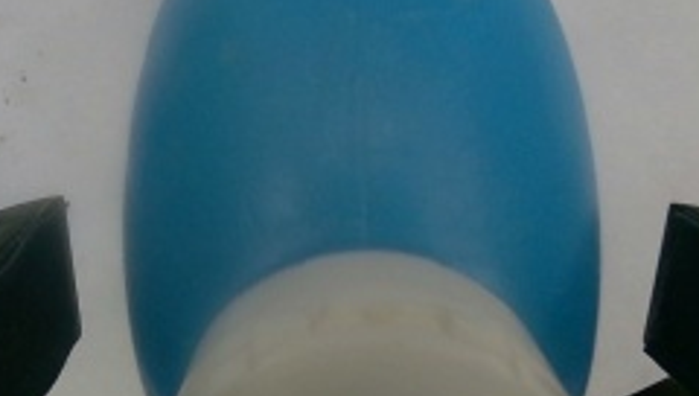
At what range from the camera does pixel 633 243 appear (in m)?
0.244

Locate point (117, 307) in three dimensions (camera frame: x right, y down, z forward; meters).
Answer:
(-0.092, 0.043, 0.245)

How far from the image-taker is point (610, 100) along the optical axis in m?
0.226

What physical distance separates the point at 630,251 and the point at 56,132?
0.710 ft

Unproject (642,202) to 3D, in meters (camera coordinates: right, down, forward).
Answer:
(0.105, 0.001, 0.239)

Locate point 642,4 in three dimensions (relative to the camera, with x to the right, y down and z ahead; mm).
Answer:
(96, -64, 216)

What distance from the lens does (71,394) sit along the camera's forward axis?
0.258m

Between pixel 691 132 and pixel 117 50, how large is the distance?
203mm

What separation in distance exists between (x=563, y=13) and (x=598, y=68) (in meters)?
0.023

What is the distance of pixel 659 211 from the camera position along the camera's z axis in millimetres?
240

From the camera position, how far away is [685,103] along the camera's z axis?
0.227 meters

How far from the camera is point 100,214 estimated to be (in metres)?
0.232

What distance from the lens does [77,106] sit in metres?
0.219

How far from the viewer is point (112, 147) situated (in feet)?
0.737

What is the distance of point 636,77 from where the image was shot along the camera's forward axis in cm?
22.4
